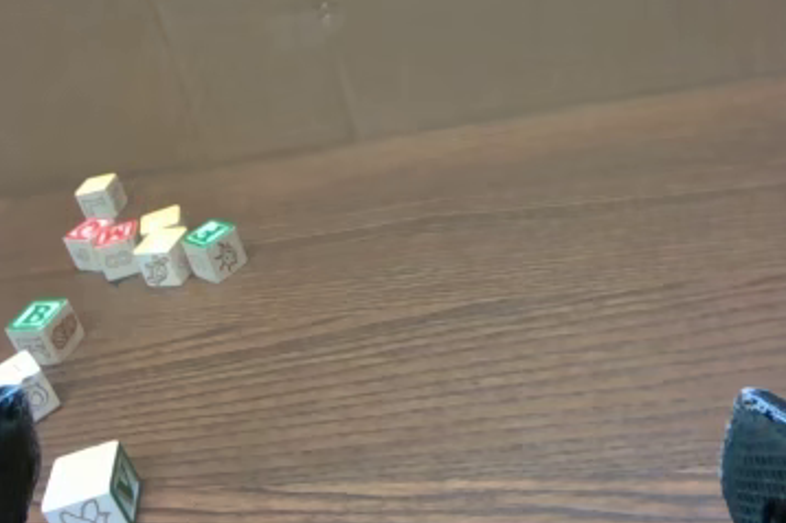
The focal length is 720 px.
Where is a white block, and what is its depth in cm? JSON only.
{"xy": [91, 488], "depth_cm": 30.8}
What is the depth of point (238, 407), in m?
0.38
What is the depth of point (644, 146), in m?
0.51
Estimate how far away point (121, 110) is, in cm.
68.2
